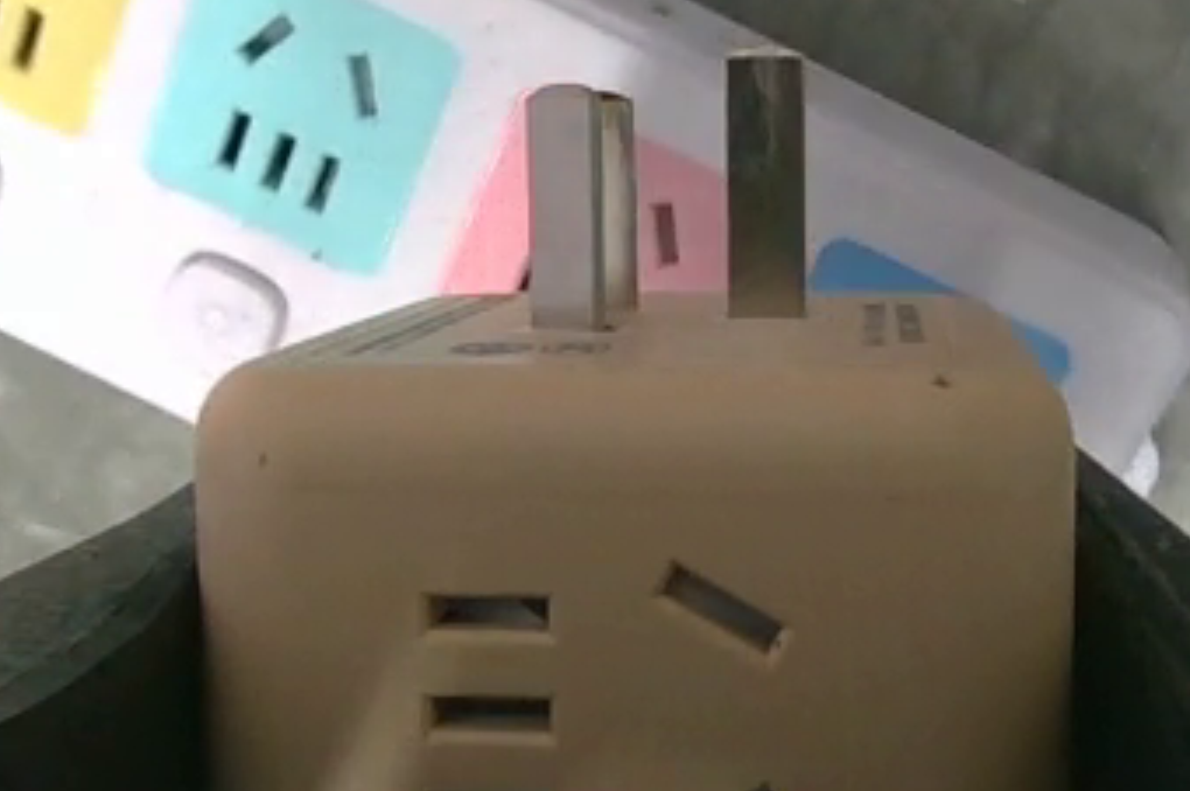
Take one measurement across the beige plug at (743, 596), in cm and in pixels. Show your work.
True size ≈ 5.5 cm
Opposite edges: (204, 596), (1069, 596)
Size in the image = 1069 - 204 = 865 px
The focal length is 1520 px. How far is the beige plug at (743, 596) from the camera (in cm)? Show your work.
Depth = focal length · true size / size in the image = 1520 · 5.5 / 865 = 9.7 cm
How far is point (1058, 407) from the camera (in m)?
0.096
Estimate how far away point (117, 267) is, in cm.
20.0
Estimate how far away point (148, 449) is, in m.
0.266
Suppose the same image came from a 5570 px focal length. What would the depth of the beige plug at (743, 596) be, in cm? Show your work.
Depth = focal length · true size / size in the image = 5570 · 5.5 / 865 = 35.4 cm
